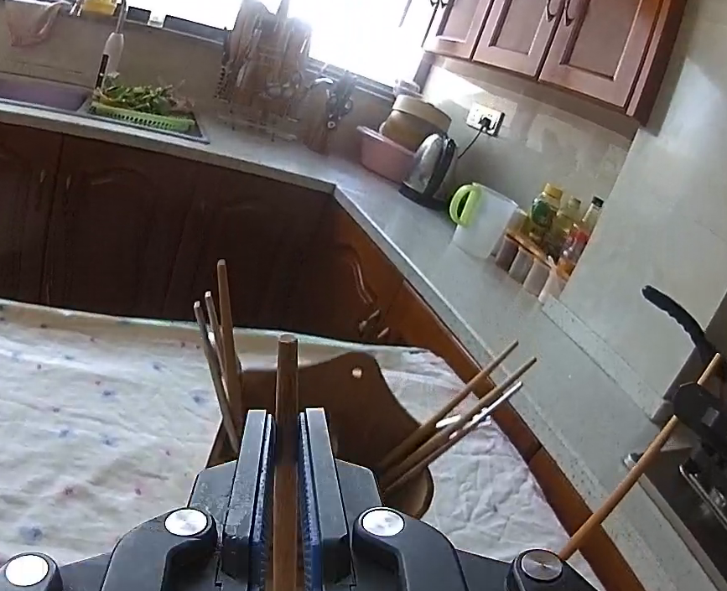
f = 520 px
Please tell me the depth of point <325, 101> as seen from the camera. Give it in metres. 1.613 m.
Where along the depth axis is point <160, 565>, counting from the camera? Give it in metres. 0.063 m.
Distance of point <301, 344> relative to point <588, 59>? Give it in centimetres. 89.3 cm.
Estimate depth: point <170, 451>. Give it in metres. 0.424 m.
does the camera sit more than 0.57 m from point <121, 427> Nope.
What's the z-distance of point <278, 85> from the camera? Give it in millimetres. 1503 mm.
